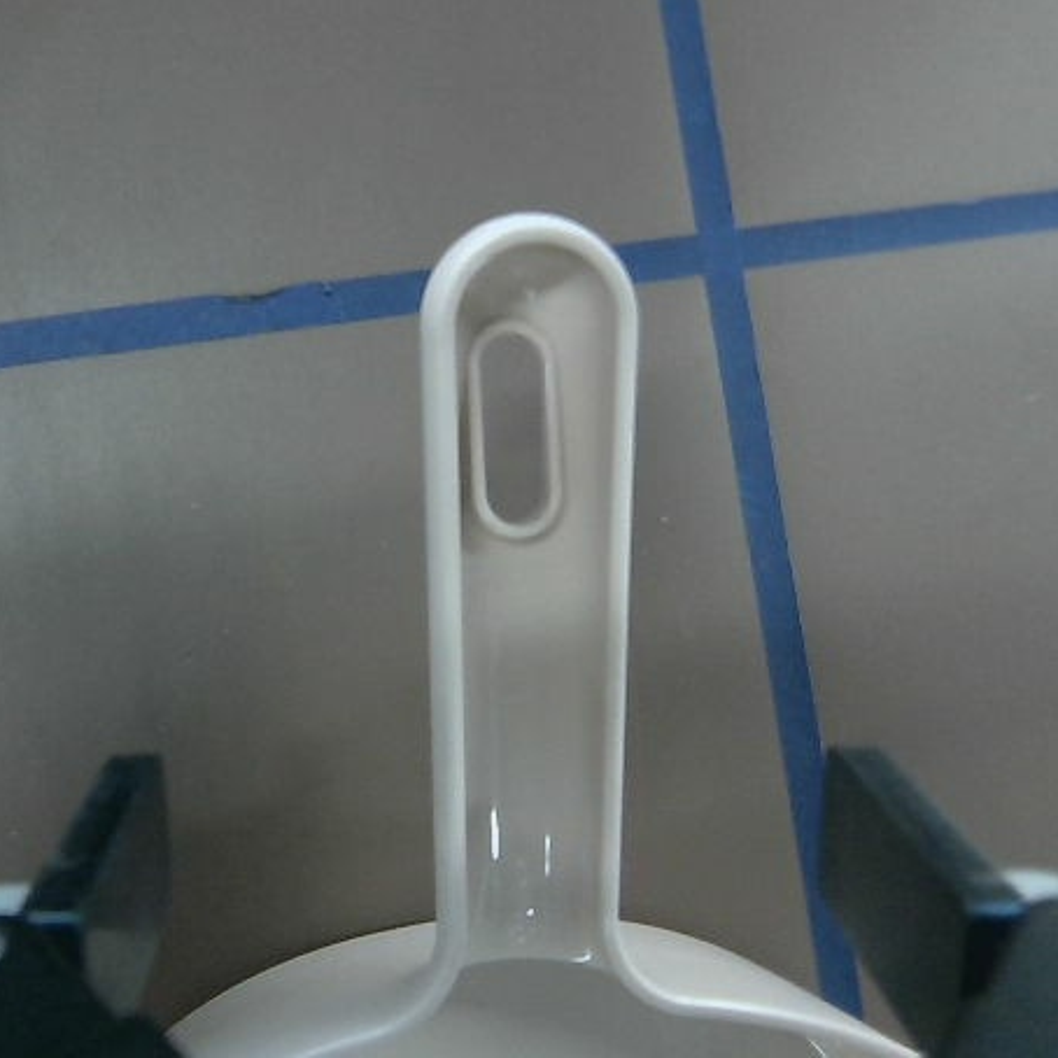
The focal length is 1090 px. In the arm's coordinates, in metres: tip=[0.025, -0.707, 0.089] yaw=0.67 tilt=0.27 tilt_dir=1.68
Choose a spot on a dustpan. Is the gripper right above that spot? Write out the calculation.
Dustpan: at (586, 963)
Spot straight below the gripper: (419, 673)
Gap right in the image ~ 0.037 m
Gap up in the image ~ -0.065 m
Image right, in the arm's axes = (cos(yaw), sin(yaw)) = (cos(0.67), sin(0.67)) = (0.784, 0.621)
Image up, in the arm's axes = (-sin(yaw), cos(yaw)) = (-0.621, 0.784)
Move = gap right * image right + gap up * image up = 0.037 * (0.784, 0.621) + (-0.065) * (-0.621, 0.784) = (0.069, -0.028) m
Goal = tip + move = (0.025, -0.707) + (0.069, -0.028) = (0.094, -0.735) m
Length of the move = sqrt(0.069**2 + (-0.028)**2) = 0.074 m
Lined up (within 0.02 m)? 0.074 >= 0.02, so no
